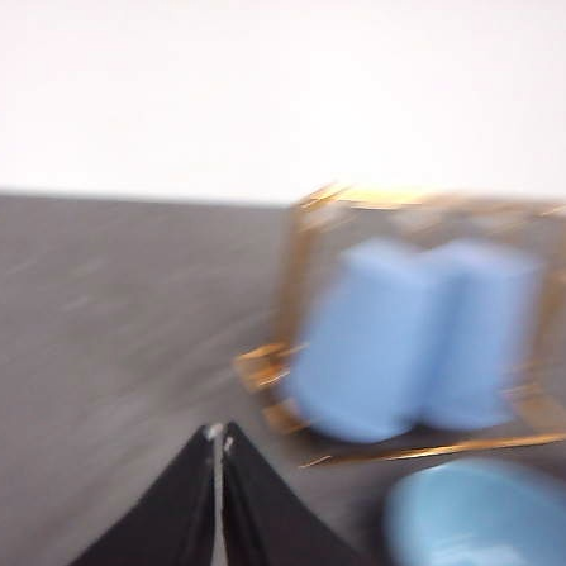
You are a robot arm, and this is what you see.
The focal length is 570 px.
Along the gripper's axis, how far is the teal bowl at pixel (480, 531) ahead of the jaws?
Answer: 16.5 centimeters
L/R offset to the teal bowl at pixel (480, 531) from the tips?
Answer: 15.2 centimeters to the right
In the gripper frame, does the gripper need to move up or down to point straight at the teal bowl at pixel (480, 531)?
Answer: down
